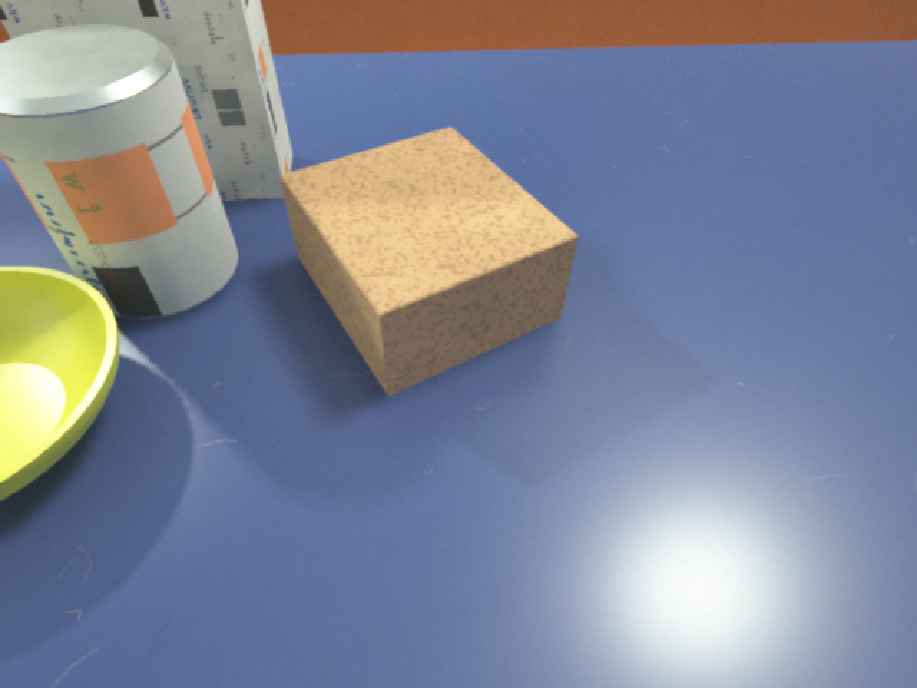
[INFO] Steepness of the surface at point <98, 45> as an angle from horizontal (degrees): 0°
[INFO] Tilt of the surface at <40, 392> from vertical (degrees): 90°
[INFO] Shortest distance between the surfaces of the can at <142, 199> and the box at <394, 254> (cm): 3.1 cm
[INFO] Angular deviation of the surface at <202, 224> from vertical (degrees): 0°
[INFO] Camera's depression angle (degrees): 48°
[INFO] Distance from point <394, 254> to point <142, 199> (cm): 10.5 cm
